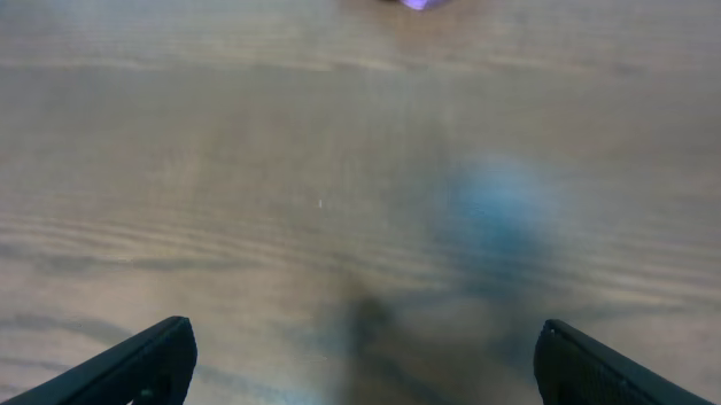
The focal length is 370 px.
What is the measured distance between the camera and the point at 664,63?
28.0 centimetres

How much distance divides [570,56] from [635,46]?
0.051m

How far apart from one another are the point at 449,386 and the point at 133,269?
20.9 centimetres

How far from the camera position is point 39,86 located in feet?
1.174

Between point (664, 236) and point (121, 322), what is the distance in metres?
0.329

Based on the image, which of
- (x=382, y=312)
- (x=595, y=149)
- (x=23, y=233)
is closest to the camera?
(x=382, y=312)

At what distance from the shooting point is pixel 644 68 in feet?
0.920

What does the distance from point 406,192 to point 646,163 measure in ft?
0.513

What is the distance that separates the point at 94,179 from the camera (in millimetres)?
289

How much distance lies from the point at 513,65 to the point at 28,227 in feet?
1.281

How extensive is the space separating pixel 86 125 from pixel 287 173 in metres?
0.198

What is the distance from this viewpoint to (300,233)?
0.244m

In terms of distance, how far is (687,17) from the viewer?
0.302 meters

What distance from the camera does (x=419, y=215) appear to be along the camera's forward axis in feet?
0.788

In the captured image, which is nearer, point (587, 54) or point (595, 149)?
point (595, 149)

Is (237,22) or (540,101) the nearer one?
(540,101)

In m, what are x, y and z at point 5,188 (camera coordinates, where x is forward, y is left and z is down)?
(0.296, 0.283, -0.011)

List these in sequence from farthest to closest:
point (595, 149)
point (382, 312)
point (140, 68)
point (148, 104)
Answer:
point (140, 68)
point (148, 104)
point (595, 149)
point (382, 312)

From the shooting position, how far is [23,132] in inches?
12.88

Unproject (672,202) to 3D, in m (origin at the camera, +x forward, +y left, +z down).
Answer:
(0.225, -0.190, 0.000)

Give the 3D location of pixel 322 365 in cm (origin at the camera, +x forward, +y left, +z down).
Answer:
(20.2, 2.1, 8.9)

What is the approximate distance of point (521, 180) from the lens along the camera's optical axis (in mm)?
244
